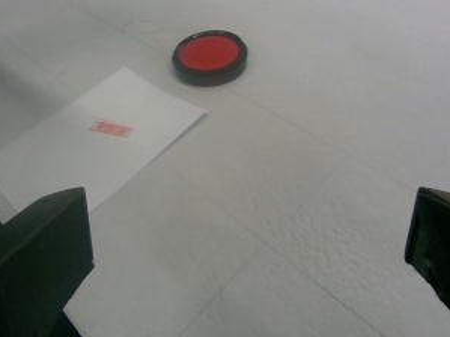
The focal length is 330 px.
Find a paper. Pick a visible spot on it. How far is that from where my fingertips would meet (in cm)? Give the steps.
Where the fingertips would meet: pixel (243, 199), depth ≈ 11.2 cm
Paper: pixel (92, 146), depth ≈ 25.7 cm
Forward = object depth - fingertip depth = 25.7 - 11.2 = 14.5 cm
Right of the fingertips ≈ -10.7 cm
Down from the fingertips ≈ -3.3 cm
Distance = √(forward² + right² + down²) = √(14.5² + (-10.7)² + (-3.3)²) = 18.3 cm
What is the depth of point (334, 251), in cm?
19.1
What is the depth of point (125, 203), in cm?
22.3
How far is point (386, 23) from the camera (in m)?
0.325
